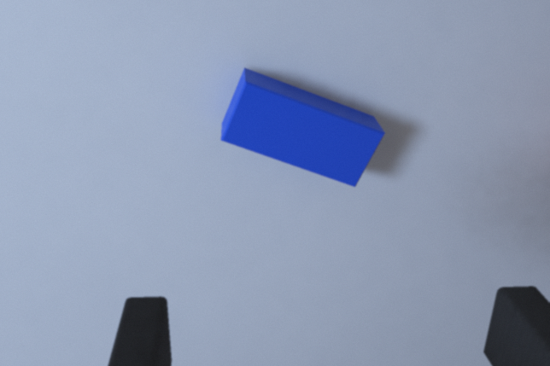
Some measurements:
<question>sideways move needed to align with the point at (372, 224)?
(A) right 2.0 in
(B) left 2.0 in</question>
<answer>(A)</answer>
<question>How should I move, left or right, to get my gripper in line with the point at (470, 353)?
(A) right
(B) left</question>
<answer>(A)</answer>
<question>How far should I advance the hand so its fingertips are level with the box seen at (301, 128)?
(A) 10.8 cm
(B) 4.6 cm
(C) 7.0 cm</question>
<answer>(A)</answer>
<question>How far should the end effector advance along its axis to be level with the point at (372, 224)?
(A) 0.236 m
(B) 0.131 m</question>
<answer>(B)</answer>
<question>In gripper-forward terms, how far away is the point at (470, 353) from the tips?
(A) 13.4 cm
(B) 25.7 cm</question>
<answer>(A)</answer>
